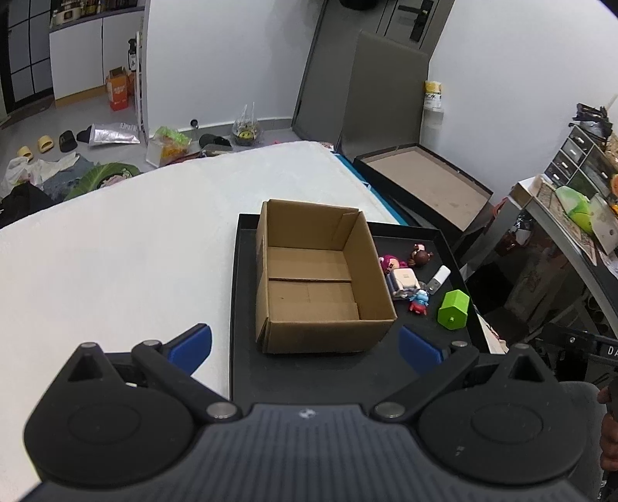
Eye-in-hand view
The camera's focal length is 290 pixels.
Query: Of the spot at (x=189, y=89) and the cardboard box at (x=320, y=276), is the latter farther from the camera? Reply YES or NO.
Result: NO
